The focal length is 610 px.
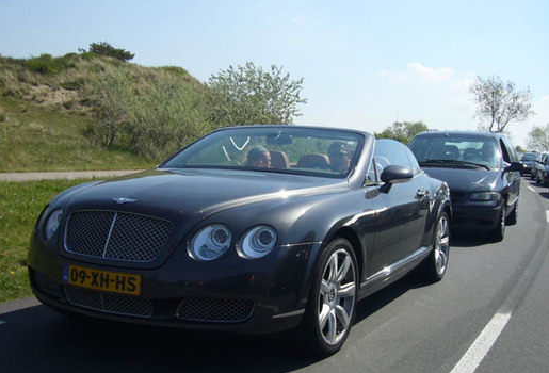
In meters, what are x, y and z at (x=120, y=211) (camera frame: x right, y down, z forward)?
(-0.95, 0.15, 3.77)

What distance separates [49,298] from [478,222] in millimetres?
7395

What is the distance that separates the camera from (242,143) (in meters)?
5.45

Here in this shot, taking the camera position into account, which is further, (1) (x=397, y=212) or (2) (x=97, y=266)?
(1) (x=397, y=212)

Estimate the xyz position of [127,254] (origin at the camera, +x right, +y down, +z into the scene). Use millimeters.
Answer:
(-877, 403, 3642)

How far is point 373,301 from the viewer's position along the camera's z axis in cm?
581

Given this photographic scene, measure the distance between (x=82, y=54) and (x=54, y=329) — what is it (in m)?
54.3

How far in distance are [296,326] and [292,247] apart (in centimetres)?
52

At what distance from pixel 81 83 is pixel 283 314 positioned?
4311 cm

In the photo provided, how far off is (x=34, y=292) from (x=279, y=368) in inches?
68.6

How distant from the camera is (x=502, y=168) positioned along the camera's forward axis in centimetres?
1059

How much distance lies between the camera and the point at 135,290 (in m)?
3.53

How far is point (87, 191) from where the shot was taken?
4.24m

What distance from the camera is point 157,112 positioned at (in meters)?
27.6

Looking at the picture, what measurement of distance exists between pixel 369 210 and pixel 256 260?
1.47 metres

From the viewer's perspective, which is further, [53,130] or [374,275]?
[53,130]

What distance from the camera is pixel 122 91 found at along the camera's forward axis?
2904 cm

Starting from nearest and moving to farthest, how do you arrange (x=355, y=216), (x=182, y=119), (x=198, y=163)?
1. (x=355, y=216)
2. (x=198, y=163)
3. (x=182, y=119)

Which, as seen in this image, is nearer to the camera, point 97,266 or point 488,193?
point 97,266

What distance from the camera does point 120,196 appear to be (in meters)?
3.94

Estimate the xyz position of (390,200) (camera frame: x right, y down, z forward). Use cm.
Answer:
(99, 12, 524)

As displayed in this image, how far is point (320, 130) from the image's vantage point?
5.61 m

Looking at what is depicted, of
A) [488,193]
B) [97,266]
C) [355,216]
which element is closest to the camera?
[97,266]
